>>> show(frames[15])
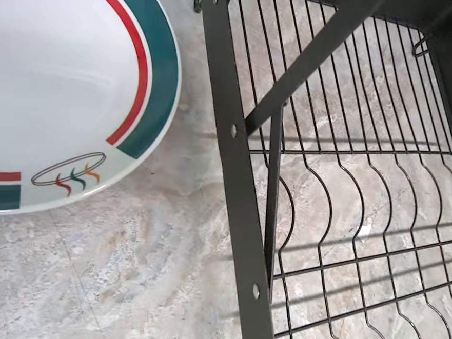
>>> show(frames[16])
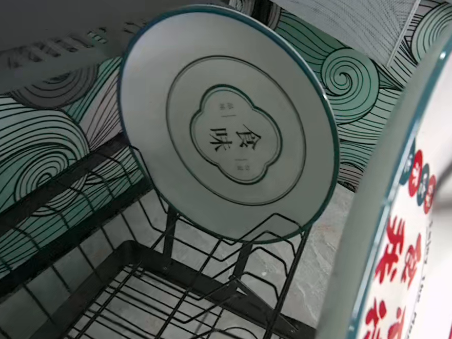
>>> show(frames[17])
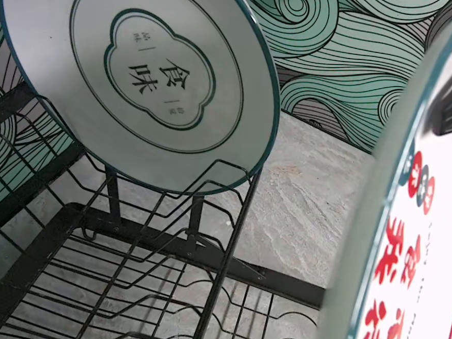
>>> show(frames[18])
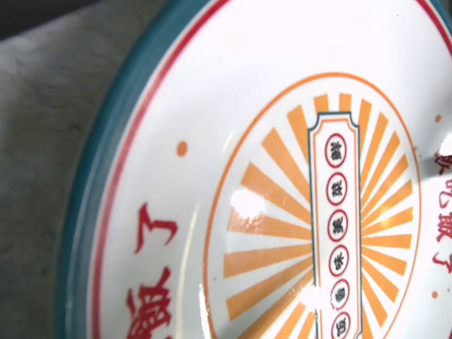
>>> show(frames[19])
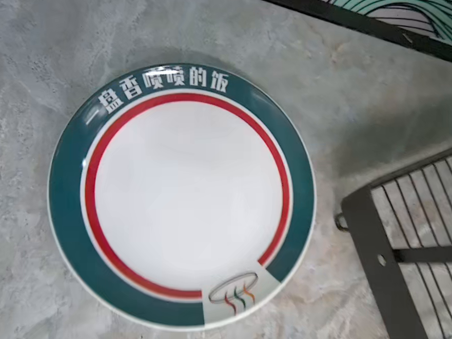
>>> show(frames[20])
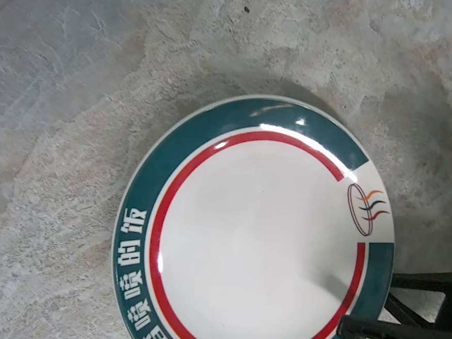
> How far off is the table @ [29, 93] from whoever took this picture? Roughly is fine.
It's 24 centimetres away.
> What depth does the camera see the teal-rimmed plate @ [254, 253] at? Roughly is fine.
Somewhere near 25 centimetres.
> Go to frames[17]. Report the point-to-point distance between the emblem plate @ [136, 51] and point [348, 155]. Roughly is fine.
It comes to 53 centimetres.
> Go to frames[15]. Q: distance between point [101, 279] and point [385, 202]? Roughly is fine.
Looks like 24 centimetres.
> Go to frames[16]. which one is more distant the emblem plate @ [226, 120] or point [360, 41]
It would be point [360, 41].
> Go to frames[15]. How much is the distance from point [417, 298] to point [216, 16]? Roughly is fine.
About 28 centimetres.
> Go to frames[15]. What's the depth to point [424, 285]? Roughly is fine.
It's roughly 29 centimetres from the lens.
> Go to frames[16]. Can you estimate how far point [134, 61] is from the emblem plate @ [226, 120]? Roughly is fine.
That's roughly 8 centimetres.
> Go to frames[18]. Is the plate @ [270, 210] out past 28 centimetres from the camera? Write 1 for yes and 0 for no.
0
